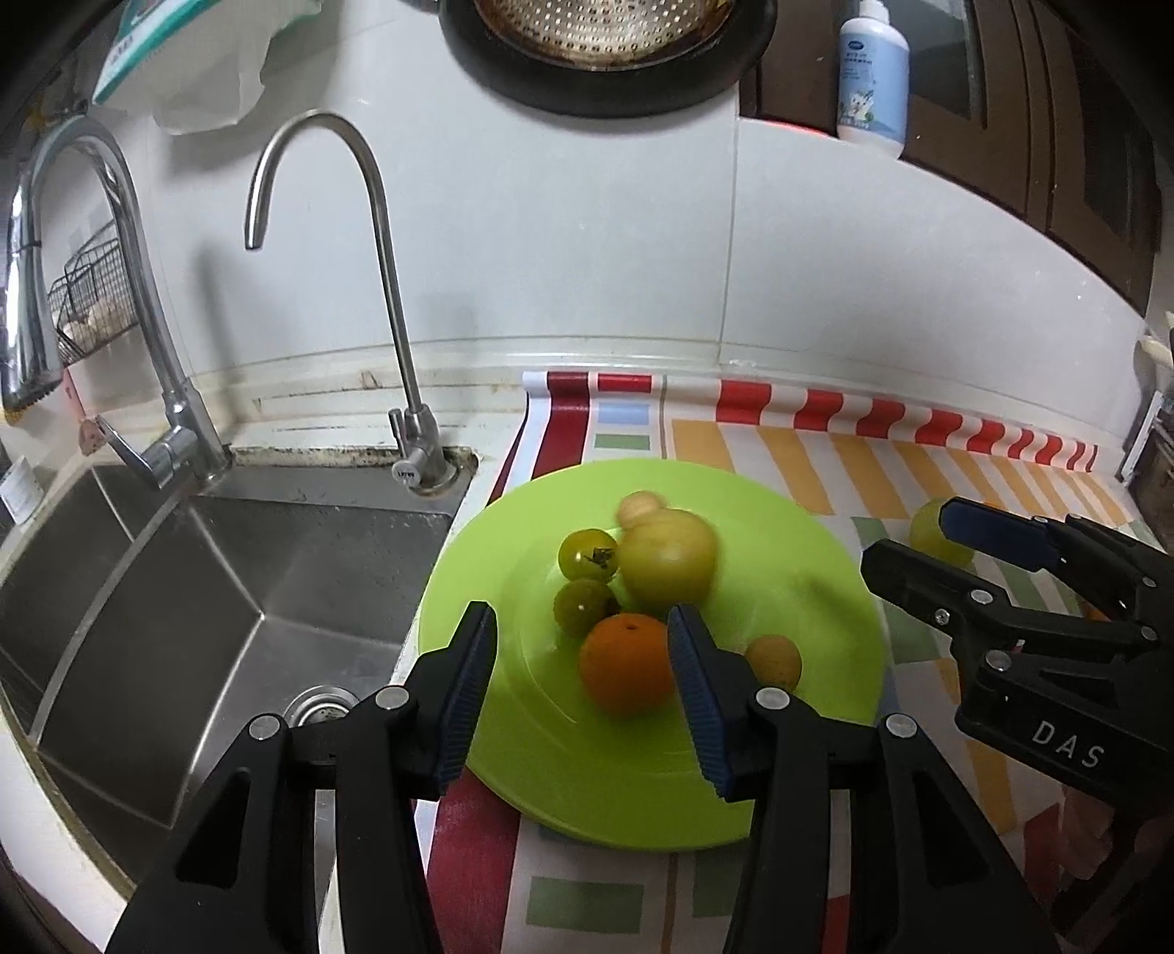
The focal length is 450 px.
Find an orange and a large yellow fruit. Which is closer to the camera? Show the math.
Orange: at (628, 665), depth: about 15.7 cm
Large yellow fruit: at (668, 558), depth: about 19.0 cm
Depths: 15.7 < 19.0
Closer: orange
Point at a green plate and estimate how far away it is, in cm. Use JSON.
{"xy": [808, 588], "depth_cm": 21.1}
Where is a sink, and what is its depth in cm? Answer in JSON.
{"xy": [221, 588], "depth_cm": 38.3}
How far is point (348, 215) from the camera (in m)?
0.282
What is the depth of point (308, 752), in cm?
6.2
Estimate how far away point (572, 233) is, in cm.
29.2
